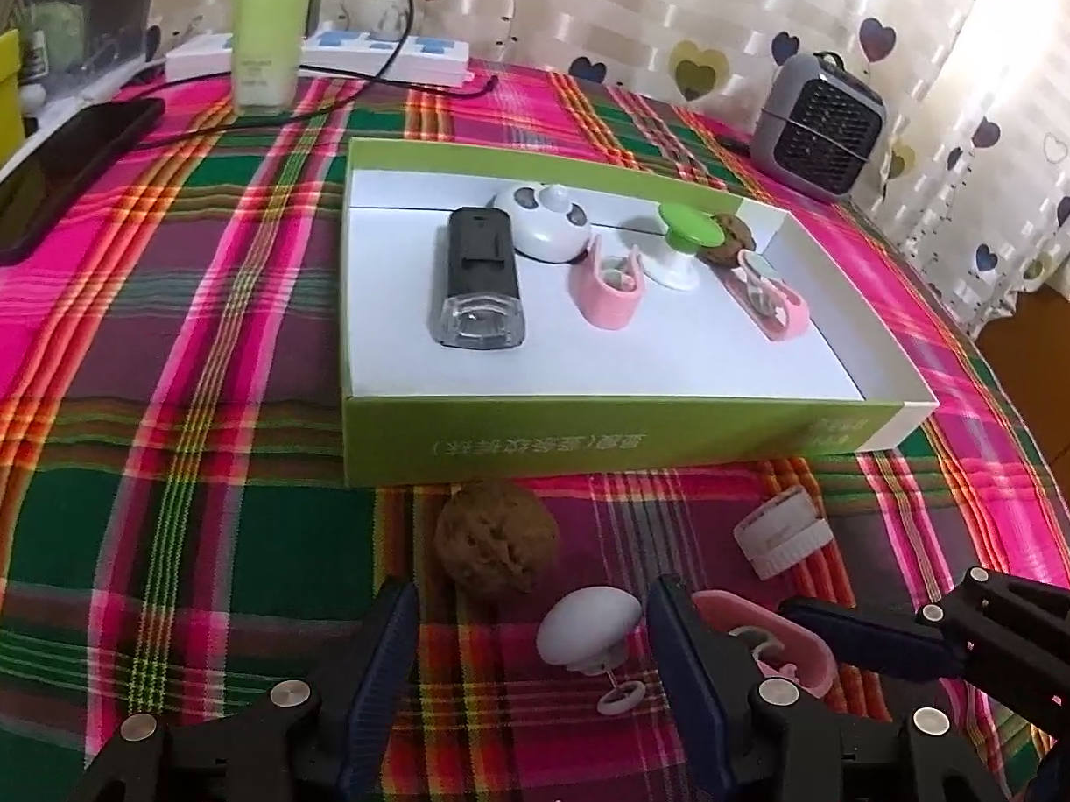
Operator: Does the brown ball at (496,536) need a smaller clear spot on the shelf than the box at (680,402) before the robot sets it down?
Robot: yes
Operator: Is the box at (680,402) more likely than the brown ball to fit entirely within the robot hand?
Robot: no
